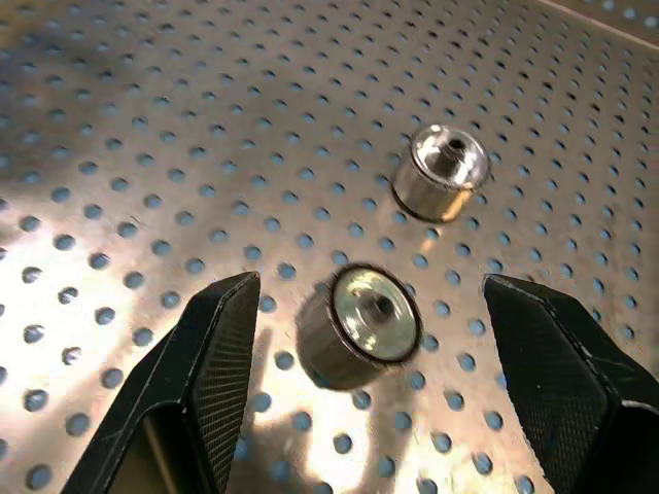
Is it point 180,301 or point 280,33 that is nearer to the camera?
point 180,301

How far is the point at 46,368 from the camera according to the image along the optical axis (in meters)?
0.13

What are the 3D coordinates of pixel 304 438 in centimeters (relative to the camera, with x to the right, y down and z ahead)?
(-0.7, 6.3, 13.5)

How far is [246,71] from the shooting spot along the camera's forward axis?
210 mm

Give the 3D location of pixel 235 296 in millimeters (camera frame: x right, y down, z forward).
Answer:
(-19, 10, 85)

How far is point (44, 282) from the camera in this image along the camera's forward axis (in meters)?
0.14

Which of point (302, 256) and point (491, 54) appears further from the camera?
point (491, 54)

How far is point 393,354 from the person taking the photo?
0.463 ft

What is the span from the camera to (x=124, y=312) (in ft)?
0.47

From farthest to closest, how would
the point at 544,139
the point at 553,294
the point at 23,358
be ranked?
the point at 544,139 → the point at 23,358 → the point at 553,294

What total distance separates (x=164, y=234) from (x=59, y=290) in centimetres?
4.1

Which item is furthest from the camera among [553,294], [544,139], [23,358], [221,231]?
[544,139]

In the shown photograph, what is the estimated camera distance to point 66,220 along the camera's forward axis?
0.15 meters

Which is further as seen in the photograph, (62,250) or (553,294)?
(62,250)

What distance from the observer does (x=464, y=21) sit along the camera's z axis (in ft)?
0.88

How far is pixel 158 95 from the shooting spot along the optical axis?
0.19 m

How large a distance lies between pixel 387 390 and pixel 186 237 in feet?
0.32

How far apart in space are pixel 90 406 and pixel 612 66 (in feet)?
1.14

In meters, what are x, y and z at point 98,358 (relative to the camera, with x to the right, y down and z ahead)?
(-0.076, 0.037, 0.135)

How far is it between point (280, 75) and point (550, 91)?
0.542ft

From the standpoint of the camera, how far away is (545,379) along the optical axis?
0.07 metres

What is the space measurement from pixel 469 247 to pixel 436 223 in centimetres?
1.8

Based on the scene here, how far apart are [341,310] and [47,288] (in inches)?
4.11
